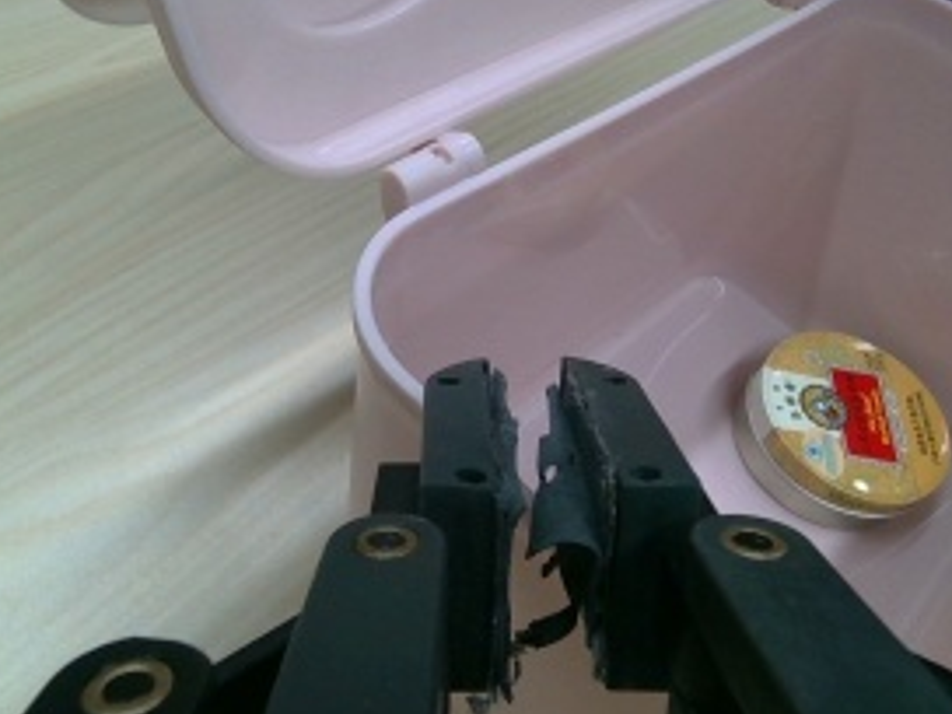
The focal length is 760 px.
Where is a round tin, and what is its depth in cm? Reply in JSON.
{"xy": [841, 421], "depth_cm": 25.8}
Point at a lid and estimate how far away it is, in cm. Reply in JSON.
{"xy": [334, 64], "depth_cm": 12.8}
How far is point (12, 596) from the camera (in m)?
0.206
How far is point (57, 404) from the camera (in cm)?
23.9
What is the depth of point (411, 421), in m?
0.100
